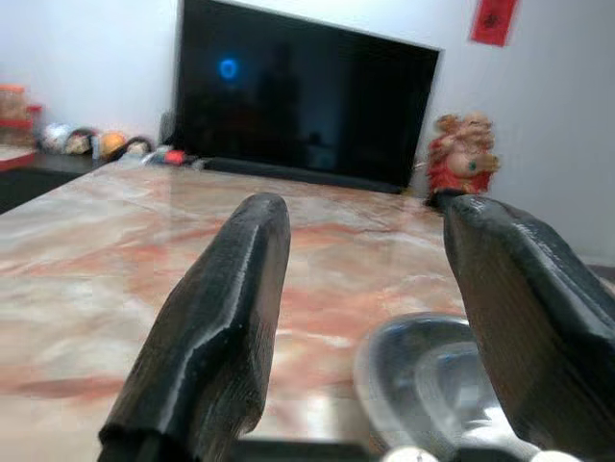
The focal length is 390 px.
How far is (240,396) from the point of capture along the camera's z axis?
0.06 m

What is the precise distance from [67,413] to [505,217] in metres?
0.24

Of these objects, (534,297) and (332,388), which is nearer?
(534,297)

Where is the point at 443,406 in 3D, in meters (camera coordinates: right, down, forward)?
(0.075, 0.101, 0.215)

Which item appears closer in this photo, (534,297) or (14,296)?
(534,297)

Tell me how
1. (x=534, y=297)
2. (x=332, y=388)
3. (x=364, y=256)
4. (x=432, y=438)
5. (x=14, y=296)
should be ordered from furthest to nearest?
(x=364, y=256)
(x=14, y=296)
(x=332, y=388)
(x=432, y=438)
(x=534, y=297)

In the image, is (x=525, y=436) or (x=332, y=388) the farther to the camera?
(x=332, y=388)

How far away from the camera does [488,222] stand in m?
0.08

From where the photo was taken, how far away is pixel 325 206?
766 mm

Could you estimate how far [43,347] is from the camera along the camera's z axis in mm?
261

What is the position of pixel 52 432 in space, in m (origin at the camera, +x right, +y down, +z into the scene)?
(-0.134, 0.108, 0.201)

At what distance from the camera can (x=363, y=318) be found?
1.207 ft

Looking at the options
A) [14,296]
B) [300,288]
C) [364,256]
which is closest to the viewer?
[14,296]

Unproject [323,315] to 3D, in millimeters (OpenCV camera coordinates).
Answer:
(14, 83, 360)

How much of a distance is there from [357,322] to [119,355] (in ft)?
0.65

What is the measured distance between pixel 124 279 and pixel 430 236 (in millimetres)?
499

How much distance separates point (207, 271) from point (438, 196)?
87.6cm

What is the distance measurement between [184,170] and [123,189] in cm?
22.9

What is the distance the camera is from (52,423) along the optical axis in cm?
20.7

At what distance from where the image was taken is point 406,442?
176 millimetres

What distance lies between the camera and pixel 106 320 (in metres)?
0.30

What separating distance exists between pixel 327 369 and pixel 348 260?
23.1 cm

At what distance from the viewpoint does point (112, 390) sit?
9.24 inches
